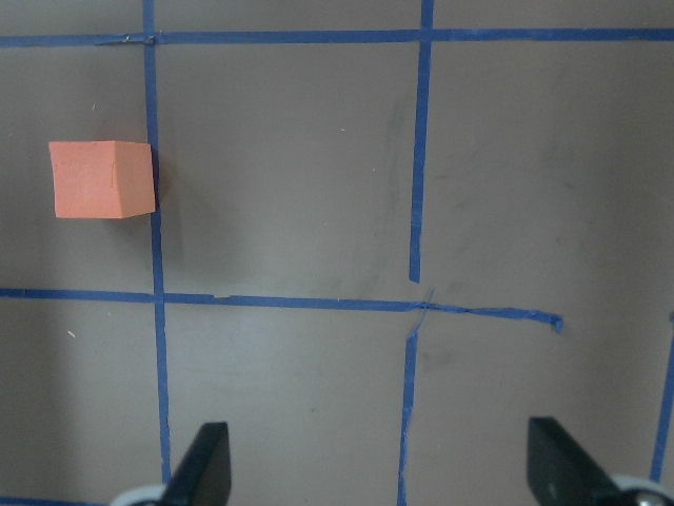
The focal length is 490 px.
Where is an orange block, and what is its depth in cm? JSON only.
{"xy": [103, 176], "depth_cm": 39.3}
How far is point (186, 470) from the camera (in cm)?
11.7
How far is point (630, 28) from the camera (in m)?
0.393
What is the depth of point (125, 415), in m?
0.496
